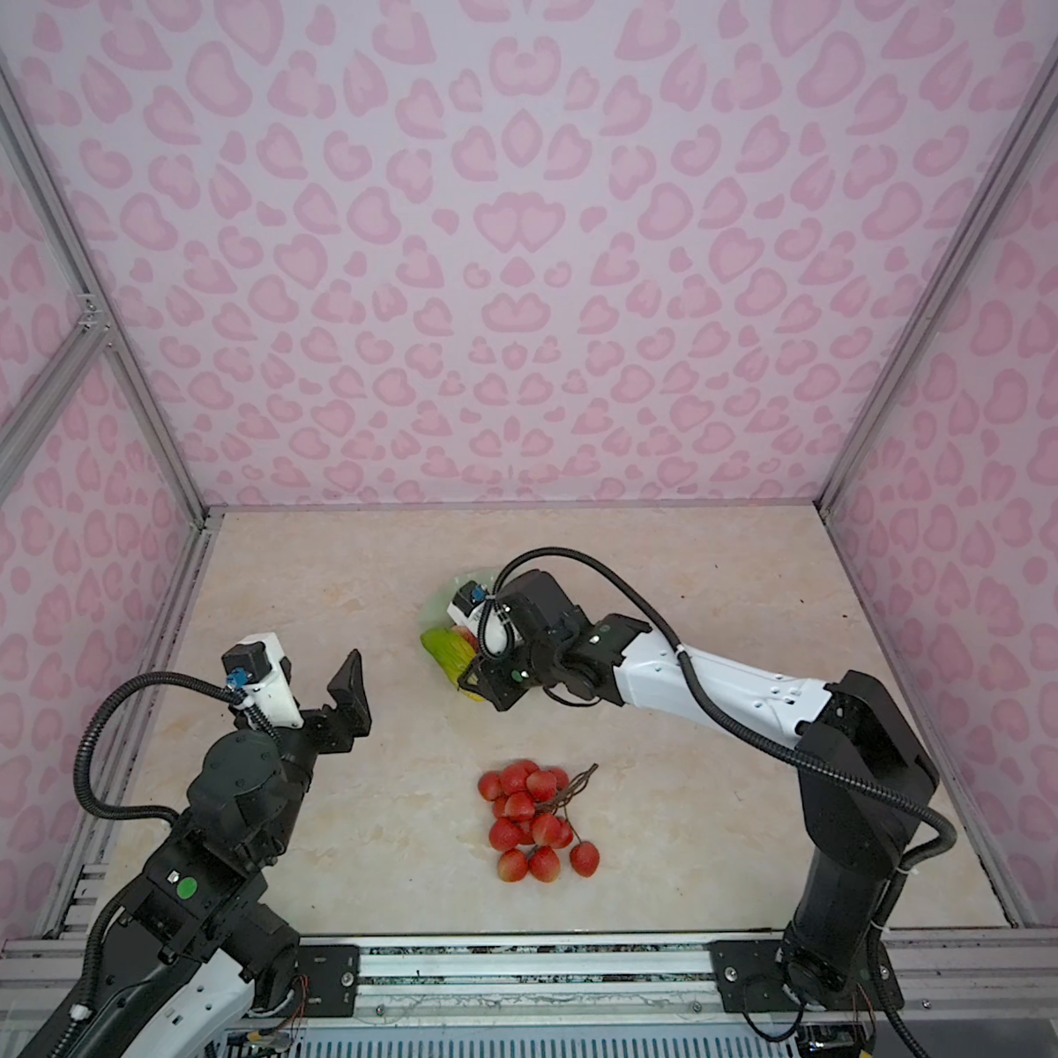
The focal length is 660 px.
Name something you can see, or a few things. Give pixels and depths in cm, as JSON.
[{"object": "aluminium base rail", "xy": [630, 982], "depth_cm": 76.0}]
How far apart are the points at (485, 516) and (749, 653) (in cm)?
51.0
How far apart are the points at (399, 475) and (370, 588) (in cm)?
22.9
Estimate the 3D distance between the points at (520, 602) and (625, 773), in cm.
37.3
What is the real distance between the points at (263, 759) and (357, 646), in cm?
53.2
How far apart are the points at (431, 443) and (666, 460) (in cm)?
42.7
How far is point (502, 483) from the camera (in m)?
1.232
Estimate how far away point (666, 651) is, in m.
0.602
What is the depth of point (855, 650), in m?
1.038
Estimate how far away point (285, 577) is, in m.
1.141
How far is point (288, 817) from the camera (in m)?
0.570
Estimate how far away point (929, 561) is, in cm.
101.8
